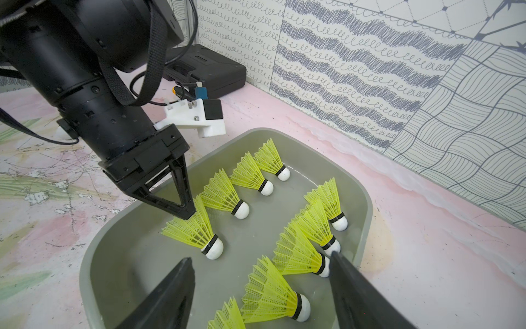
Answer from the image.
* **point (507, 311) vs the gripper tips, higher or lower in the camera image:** lower
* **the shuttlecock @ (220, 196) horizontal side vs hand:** left
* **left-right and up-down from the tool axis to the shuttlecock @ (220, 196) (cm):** left: 6.4, down: 8.4
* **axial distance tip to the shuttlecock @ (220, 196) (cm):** 16.7
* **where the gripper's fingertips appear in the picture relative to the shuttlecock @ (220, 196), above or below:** below
